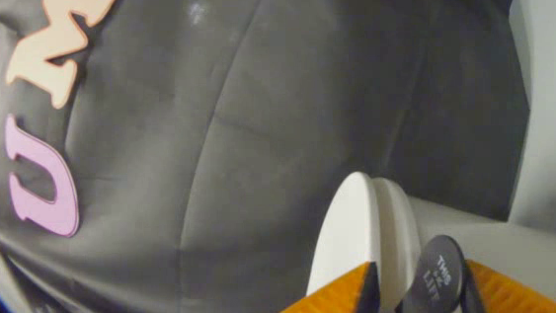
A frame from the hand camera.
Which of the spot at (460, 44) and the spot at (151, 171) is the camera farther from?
the spot at (151, 171)

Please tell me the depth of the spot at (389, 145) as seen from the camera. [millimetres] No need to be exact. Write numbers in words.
five hundred thirty-six millimetres

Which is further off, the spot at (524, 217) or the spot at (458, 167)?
the spot at (458, 167)

